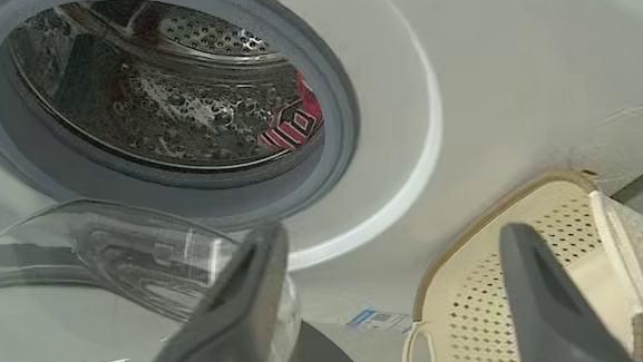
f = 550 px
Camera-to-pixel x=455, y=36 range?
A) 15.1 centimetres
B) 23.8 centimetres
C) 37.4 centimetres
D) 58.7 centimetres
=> C
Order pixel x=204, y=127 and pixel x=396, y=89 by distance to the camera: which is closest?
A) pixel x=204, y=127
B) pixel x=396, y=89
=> B
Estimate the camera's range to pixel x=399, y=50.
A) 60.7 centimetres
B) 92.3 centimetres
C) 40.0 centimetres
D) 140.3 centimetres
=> C
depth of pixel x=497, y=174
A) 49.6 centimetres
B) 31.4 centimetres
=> A
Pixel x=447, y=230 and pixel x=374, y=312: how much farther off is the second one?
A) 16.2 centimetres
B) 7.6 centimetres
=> A
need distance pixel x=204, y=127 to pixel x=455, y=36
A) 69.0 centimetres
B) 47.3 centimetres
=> B
